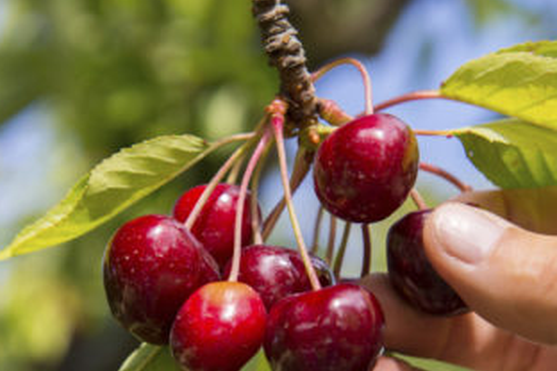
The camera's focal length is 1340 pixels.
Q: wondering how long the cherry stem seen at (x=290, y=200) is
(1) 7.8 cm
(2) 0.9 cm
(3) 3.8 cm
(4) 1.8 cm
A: 3
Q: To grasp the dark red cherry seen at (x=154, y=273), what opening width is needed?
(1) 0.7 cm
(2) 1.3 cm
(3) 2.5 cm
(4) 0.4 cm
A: 3
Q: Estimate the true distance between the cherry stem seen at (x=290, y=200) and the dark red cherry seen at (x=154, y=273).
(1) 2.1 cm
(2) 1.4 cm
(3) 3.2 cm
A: 3
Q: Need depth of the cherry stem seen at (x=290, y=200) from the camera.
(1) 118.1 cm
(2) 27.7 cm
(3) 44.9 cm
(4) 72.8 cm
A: 2
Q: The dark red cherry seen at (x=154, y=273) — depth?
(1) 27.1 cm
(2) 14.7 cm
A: 1
